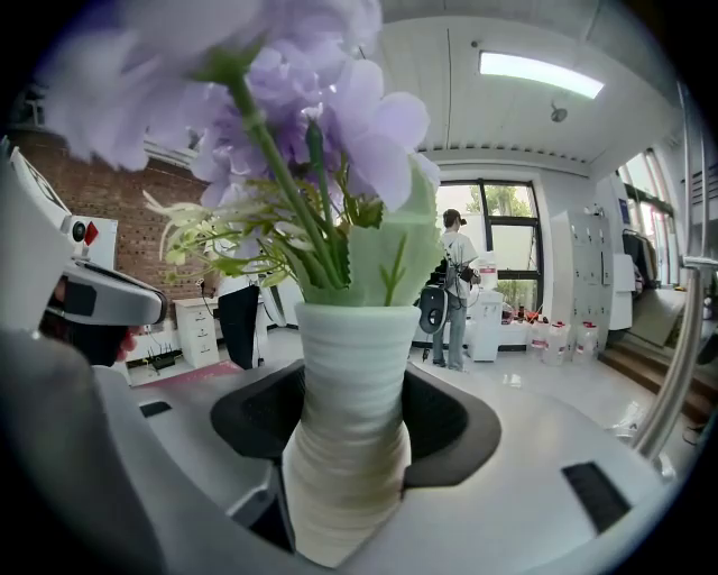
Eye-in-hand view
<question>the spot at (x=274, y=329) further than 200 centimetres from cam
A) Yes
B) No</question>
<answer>A</answer>
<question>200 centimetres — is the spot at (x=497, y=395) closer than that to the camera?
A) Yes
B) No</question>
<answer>A</answer>
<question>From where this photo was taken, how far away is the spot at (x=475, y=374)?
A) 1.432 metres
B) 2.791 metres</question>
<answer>A</answer>
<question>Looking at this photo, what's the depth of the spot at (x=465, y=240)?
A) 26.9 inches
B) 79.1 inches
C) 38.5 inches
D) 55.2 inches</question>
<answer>D</answer>
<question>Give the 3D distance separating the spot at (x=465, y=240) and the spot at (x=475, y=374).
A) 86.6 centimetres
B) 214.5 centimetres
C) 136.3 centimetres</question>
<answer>C</answer>
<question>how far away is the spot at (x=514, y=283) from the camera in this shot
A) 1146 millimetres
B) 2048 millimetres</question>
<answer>B</answer>
